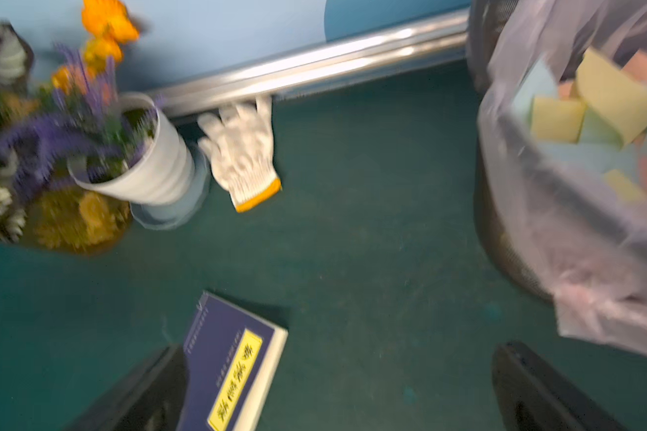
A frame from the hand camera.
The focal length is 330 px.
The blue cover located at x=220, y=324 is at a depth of 42.8 centimetres.
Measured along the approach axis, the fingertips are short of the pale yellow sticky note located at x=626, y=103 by 19.8 centimetres.
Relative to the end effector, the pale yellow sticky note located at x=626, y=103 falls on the right.
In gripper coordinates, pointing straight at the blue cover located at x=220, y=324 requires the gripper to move down.
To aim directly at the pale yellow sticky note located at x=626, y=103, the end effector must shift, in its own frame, up.
